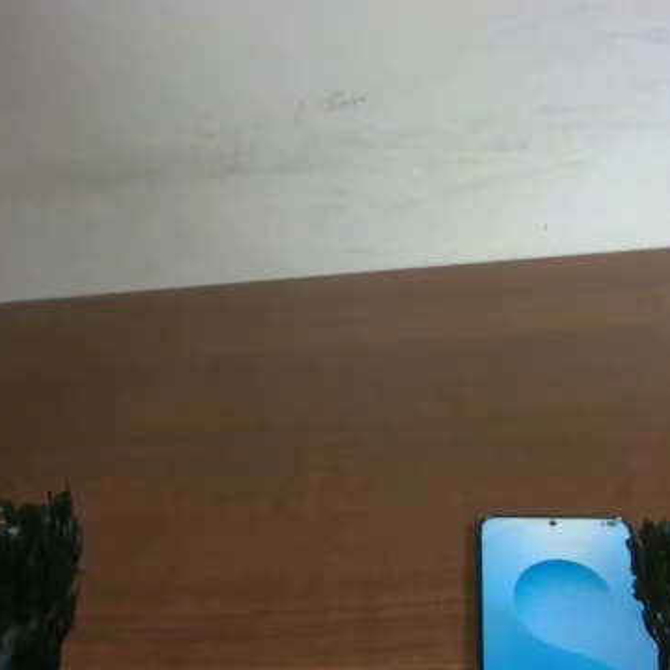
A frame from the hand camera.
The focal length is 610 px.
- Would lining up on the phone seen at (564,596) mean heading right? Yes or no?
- Yes.
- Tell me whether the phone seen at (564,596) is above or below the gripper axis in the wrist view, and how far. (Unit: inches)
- Down 6.2 in.
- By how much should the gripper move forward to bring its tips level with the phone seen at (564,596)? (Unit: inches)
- 5.0 in.
